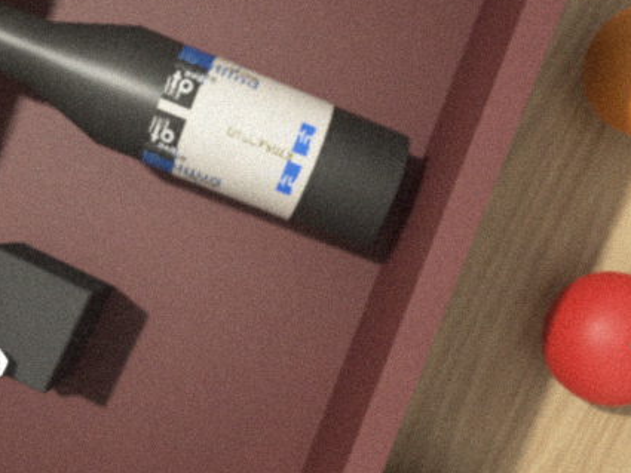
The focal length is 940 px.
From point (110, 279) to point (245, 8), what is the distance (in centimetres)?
16.4

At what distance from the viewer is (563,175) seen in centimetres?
51.4

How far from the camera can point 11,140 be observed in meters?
0.508

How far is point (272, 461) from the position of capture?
1.676 feet

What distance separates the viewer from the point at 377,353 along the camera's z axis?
1.238 ft

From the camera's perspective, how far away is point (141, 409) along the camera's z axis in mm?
510

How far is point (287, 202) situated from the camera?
43.9cm

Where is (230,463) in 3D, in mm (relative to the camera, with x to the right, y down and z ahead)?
(-47, 125, 511)

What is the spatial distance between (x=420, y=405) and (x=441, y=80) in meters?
0.178

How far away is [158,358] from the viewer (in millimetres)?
510

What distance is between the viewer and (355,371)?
1.422 feet

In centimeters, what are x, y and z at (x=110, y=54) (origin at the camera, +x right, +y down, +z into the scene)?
(-9.2, -8.2, 42.1)

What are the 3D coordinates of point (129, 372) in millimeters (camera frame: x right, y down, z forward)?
(-102, 75, 510)

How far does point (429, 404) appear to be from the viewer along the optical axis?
20.27 inches
